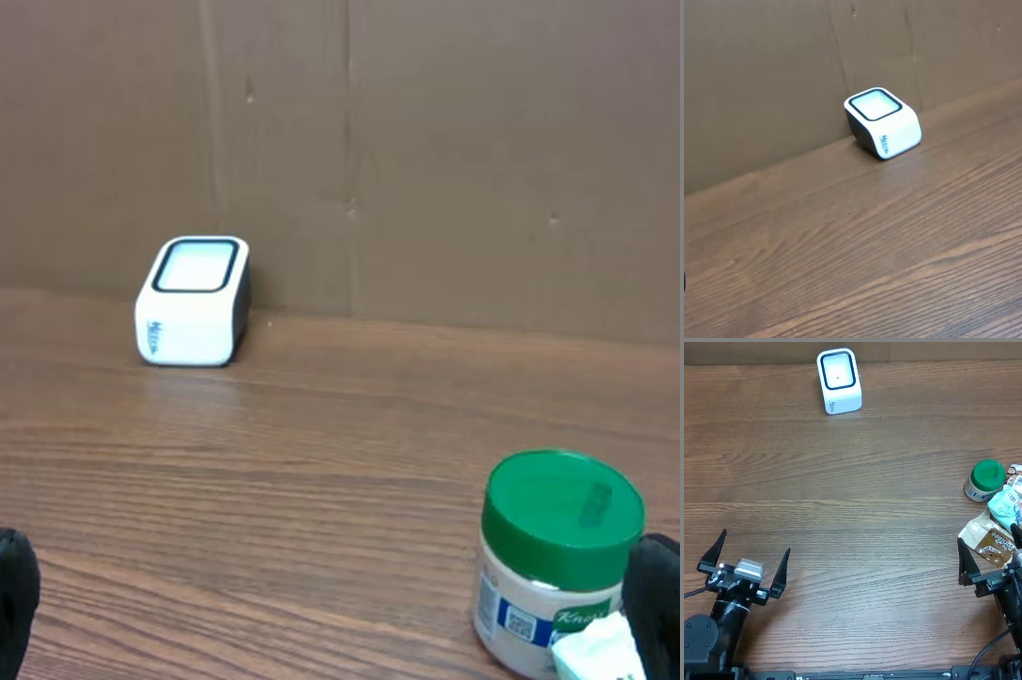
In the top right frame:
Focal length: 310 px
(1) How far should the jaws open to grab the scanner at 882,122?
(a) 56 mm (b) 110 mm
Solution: (b)
